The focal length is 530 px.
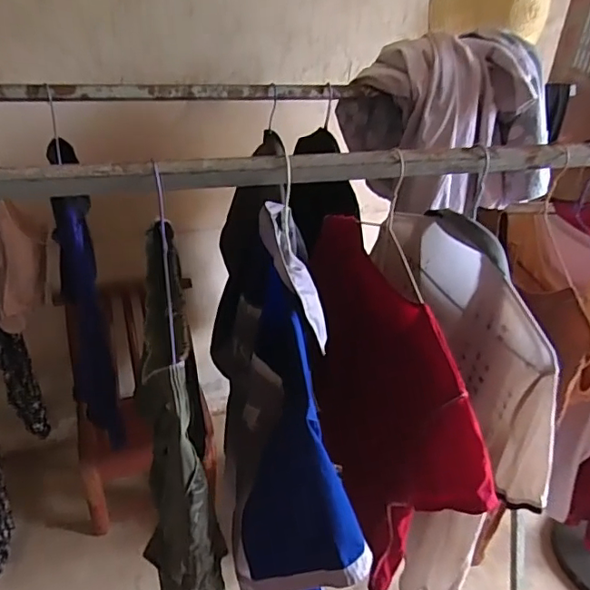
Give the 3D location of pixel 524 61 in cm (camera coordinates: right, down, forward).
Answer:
(49.3, -50.2, 113.6)

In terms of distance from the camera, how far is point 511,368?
693 millimetres

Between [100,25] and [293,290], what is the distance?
3.589ft

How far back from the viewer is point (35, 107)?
1.156 metres

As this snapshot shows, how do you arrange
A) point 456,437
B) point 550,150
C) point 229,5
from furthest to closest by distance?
1. point 229,5
2. point 550,150
3. point 456,437

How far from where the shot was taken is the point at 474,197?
47.38 inches

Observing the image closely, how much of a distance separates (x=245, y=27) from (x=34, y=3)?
0.537 m

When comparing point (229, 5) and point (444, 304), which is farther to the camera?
point (229, 5)

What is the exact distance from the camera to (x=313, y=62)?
1.576m

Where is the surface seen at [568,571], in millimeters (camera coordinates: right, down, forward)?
(830, 838, 1602)

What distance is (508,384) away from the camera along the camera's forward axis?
2.314 feet

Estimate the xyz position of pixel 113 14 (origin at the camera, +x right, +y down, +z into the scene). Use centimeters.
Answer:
(-45.3, -69.9, 131.5)

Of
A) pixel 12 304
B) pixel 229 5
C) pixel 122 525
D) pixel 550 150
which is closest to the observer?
pixel 550 150

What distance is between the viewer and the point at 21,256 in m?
1.050

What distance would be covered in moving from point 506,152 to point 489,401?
345mm

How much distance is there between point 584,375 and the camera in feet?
2.808

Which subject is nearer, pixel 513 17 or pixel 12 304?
pixel 12 304

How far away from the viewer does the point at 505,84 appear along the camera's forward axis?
1.131 metres

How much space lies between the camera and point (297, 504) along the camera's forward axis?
0.590m

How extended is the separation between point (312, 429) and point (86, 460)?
3.895 feet

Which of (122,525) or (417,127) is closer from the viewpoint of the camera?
(417,127)

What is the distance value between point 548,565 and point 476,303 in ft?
4.279

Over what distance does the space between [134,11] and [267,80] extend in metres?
0.403
